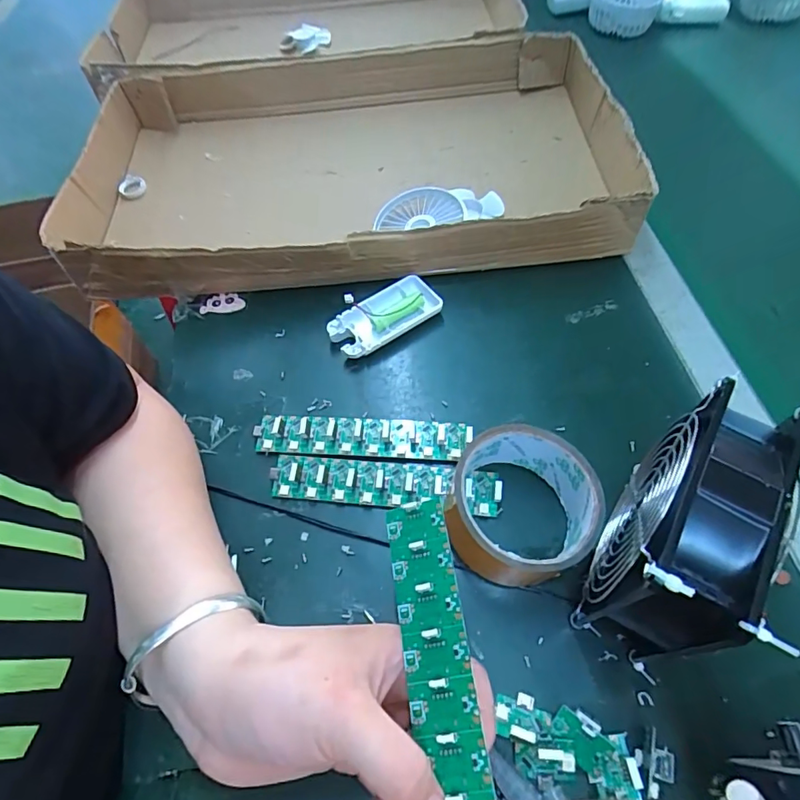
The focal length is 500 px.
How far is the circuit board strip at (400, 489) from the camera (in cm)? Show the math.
Endpoints: (270, 473), (501, 495)
Physical size ≈ 16.1 cm
Size in pixels = √((501 − 270)² + (495 − 473)²) = 232 px
Distance from the camera = focal length × physical size / size in pixels = 500 × 16.1 / 232 = 34.7 cm
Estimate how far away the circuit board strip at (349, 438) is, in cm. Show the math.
Endpoints: (253, 433), (469, 443)
Physical size ≈ 15.9 cm
Size in pixels = √((469 − 253)² + (443 − 433)²) = 216 px
Distance from the camera = focal length × physical size / size in pixels = 500 × 15.9 / 216 = 36.8 cm
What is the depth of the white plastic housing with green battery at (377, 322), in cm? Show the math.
Endpoints: (332, 342), (429, 286)
Physical size ≈ 9.6 cm
Size in pixels = √((429 − 332)² + (342 − 286)²) = 112 px
Distance from the camera = focal length × physical size / size in pixels = 500 × 9.6 / 112 = 42.9 cm
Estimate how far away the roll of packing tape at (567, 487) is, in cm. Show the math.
Endpoints: (524, 424), (524, 587)
Physical size ≈ 10.2 cm
Size in pixels = 587 − 424 = 163 px
Distance from the camera = focal length × physical size / size in pixels = 500 × 10.2 / 163 = 31.3 cm
